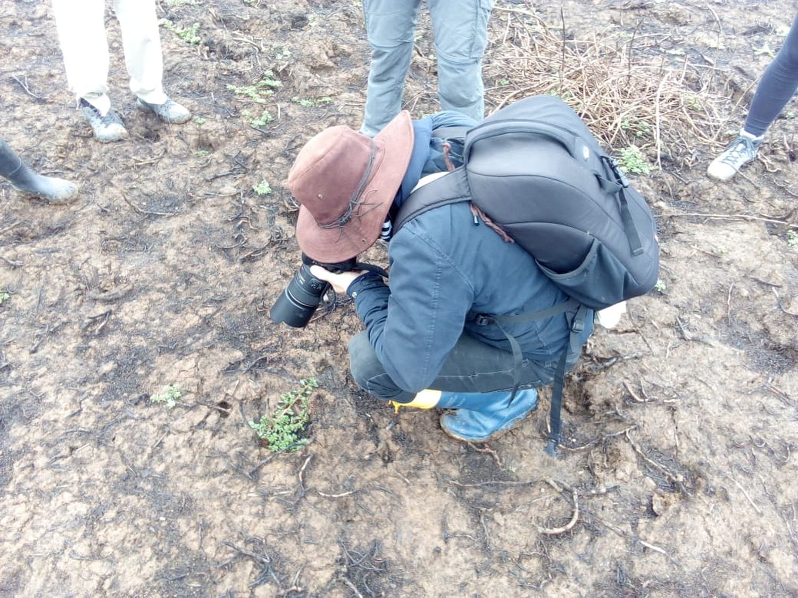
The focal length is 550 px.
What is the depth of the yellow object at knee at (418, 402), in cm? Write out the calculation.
Edges: (389, 403), (441, 397)
Actual size ≈ 20.7 cm
Apparent size = √((441 - 389)² + (403 - 397)²) = 52 px
Depth = focal length · actual size / apparent size = 550 · 20.7 / 52 = 218.9 cm
